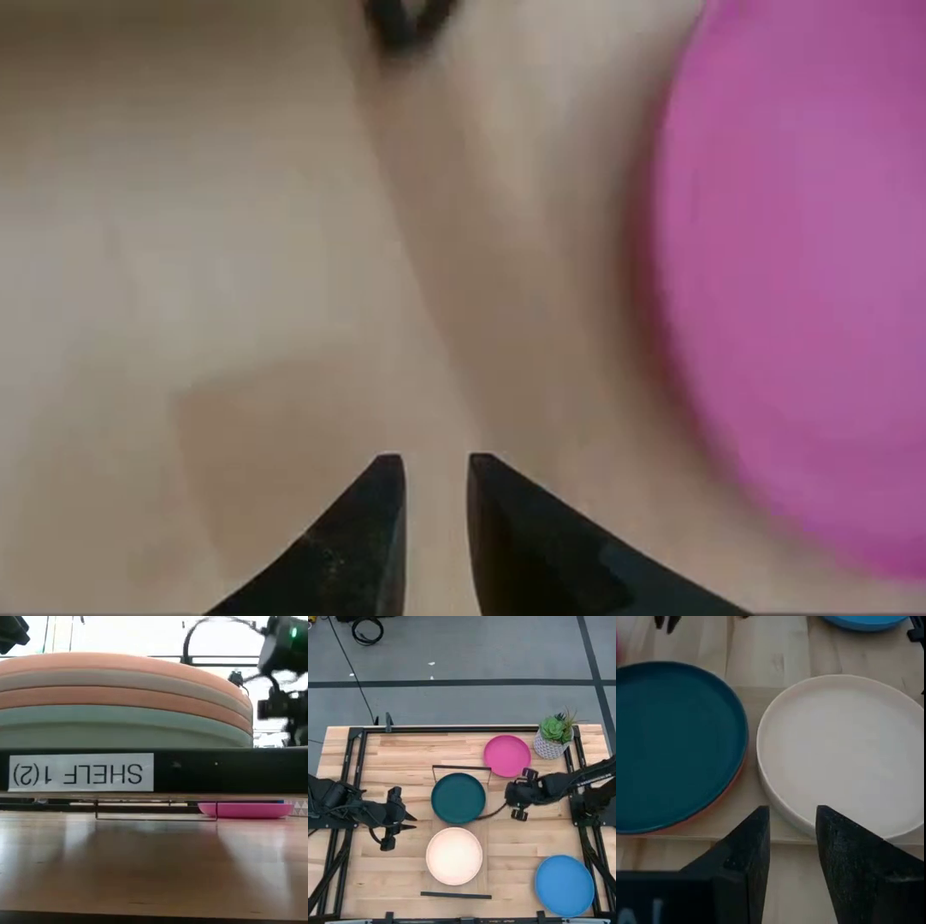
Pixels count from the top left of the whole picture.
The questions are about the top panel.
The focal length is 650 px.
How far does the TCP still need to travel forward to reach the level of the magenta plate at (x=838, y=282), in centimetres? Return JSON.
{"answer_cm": 11.7}
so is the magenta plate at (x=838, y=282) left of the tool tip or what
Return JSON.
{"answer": false}
